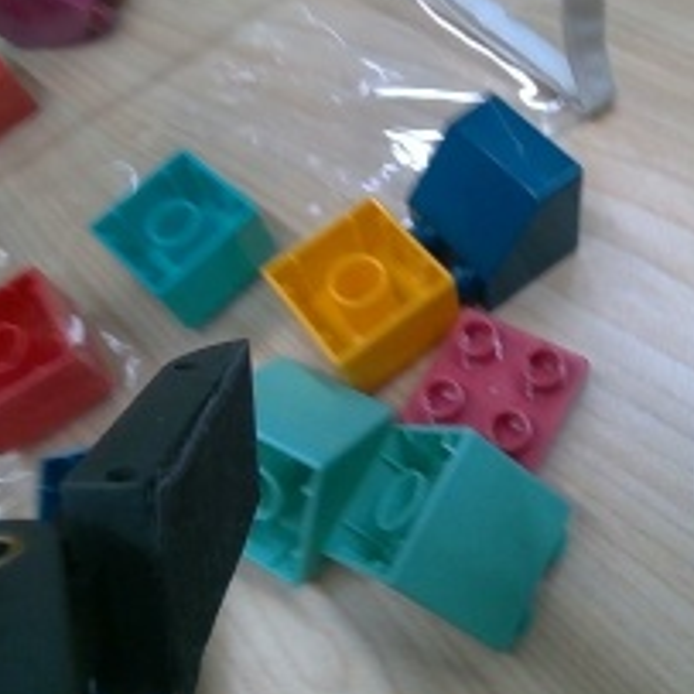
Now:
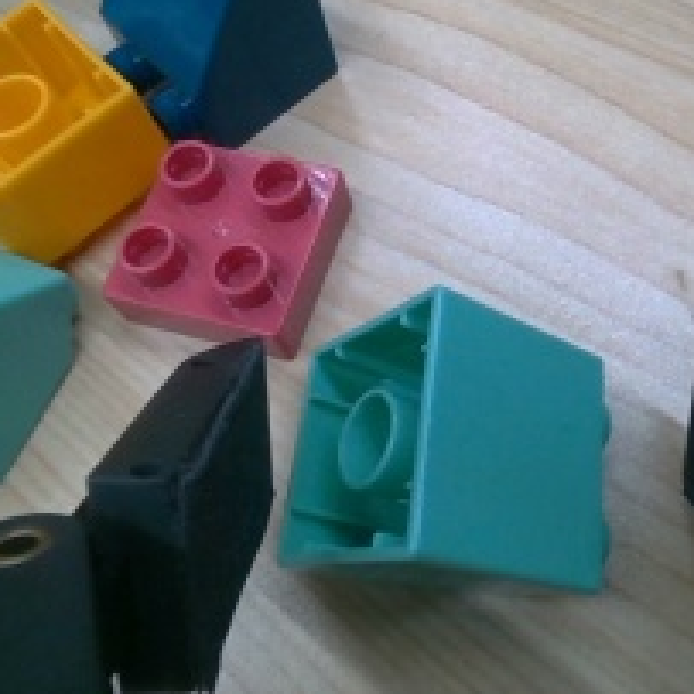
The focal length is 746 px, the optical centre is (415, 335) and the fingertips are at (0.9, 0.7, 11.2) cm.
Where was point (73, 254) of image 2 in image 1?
[381, 384]
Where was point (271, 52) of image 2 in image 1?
[539, 247]
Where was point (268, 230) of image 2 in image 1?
[531, 400]
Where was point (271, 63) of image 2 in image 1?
[537, 253]
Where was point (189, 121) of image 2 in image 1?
[473, 290]
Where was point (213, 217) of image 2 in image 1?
[490, 379]
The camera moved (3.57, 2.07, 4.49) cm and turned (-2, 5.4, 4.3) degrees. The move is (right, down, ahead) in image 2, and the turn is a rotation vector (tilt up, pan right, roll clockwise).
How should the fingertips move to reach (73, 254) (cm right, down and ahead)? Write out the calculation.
Same point in image 1: (381, 384)
Lens distortion: small
Without the rotation = (381, 384) rotated by (2, -5.4, -4.3) degrees = (313, 363)
Parallax in x = 313 - 73 = 240 px
Pixels from centre = 313 - 415 = -102 px
Depth = (focal length * move right - pixels from centre * move ahead) / parallax = (746 * 3.57 - (-102) * 4.49) / 240 = (2663.22 - (-457.98)) / 240 = 3121.2 / 240 = 13.0 cm
Right of the camera = (x - centre x) * depth / focal length = (73 - 415) * 13.0 / 746 = -6.0 cm
Down from the camera = (y - centre y) * depth / focal length = (254 - 335) * 13.0 / 746 = -1.4 cm
Offset = (right, down, depth) - fingertips = (-6.0, -1.4, 13.0) - (0.9, 0.7, 11.2) = (-6.9, -2.1, 1.8) cm
Would the fingertips close on that exact spot? no
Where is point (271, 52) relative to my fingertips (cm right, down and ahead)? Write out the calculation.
Same point in image 1: (539, 247)
Lens distortion: small
Without the rotation = (539, 247) rotated by (2, -5.4, -4.3) degrees = (460, 215)
Parallax in x = 460 - 271 = 189 px
Pixels from centre = 460 - 415 = 45 px
Depth = (focal length * move right - pixels from centre * move ahead) / parallax = (746 * 3.57 - 45 * 4.49) / 189 = (2663.22 - 202.05) / 189 = 2461.17 / 189 = 13.0 cm
Right of the camera = (x - centre x) * depth / focal length = (271 - 415) * 13.0 / 746 = -2.5 cm
Down from the camera = (y - centre y) * depth / focal length = (52 - 335) * 13.0 / 746 = -4.9 cm
Offset = (right, down, depth) - fingertips = (-2.5, -4.9, 13.0) - (0.9, 0.7, 11.2) = (-3.4, -5.6, 1.8) cm
Would the fingertips close on that exact spot? no
